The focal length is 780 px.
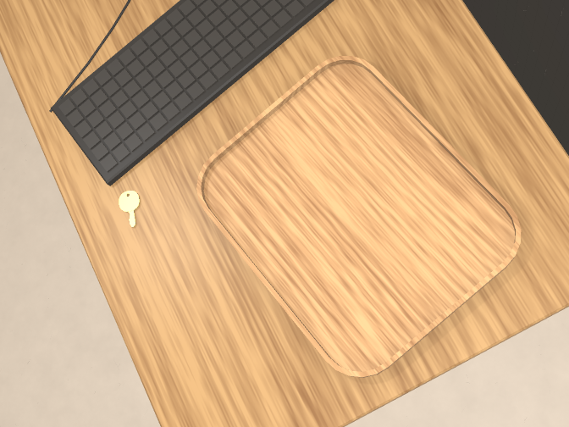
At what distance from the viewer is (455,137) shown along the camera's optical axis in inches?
33.58

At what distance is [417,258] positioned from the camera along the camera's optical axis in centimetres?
82.6

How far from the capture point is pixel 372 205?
2.791ft

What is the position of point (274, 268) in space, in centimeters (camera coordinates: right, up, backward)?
(-1.1, -6.1, -85.6)

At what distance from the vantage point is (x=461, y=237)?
32.37 inches

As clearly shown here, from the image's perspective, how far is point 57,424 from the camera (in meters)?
1.838

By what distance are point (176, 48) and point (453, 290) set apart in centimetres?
43.1

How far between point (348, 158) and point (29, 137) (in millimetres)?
1397

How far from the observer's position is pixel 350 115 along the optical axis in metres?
0.881

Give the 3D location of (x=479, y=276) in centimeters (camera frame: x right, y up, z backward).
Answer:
(20.3, -6.6, -80.9)

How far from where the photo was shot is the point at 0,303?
1.945 meters

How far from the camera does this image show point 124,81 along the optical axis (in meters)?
0.936

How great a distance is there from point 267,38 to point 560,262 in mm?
413

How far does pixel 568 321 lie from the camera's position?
5.444ft

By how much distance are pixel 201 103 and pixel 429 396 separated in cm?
101.8

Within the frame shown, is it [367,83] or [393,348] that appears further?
[367,83]

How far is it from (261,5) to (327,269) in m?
0.328

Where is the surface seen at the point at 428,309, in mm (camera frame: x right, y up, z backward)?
(151, -100, -811)

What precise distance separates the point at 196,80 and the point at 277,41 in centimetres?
10.5
